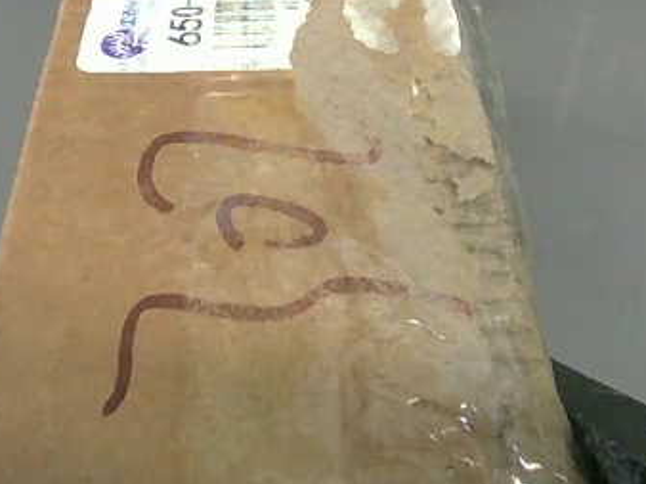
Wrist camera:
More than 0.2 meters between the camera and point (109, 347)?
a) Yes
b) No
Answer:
b)
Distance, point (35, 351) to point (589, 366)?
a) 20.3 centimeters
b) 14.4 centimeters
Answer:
a)
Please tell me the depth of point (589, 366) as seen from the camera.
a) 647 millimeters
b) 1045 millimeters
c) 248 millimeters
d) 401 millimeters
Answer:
c)
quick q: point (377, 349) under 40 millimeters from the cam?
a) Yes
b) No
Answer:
b)
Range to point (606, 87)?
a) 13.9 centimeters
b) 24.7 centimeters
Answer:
b)
